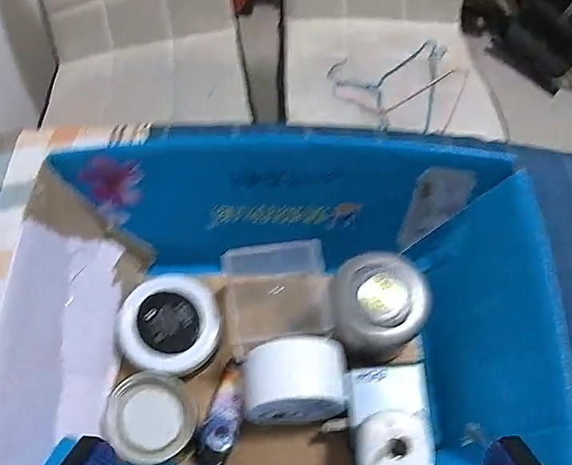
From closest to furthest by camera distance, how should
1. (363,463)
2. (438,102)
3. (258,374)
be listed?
(363,463) → (258,374) → (438,102)

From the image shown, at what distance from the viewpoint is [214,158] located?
1.044 feet

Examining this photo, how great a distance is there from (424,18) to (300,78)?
357 mm

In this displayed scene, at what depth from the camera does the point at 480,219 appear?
33.0cm

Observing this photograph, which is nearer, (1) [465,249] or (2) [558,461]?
(2) [558,461]

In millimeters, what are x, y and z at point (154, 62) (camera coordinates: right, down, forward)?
(-273, -361, 957)

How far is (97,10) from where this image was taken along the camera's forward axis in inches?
35.64

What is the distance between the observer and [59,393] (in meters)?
0.307

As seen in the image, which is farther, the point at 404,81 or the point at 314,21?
the point at 314,21

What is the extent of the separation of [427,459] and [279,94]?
2.460 feet

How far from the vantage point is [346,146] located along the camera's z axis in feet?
1.022

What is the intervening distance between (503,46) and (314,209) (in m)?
1.608

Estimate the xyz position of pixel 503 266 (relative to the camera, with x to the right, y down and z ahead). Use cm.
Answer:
(14.5, 1.9, 30.4)

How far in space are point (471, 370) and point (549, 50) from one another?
1562mm

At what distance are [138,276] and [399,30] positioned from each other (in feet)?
2.836

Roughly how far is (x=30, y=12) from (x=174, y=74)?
1.686 feet

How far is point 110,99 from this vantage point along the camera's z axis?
2.990 ft

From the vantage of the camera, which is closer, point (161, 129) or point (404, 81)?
point (161, 129)

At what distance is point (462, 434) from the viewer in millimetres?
297

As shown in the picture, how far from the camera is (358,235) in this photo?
36.3 cm

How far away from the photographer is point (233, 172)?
12.84 inches

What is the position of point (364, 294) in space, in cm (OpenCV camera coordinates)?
(5.2, 4.0, 31.8)

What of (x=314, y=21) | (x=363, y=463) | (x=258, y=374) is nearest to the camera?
(x=363, y=463)
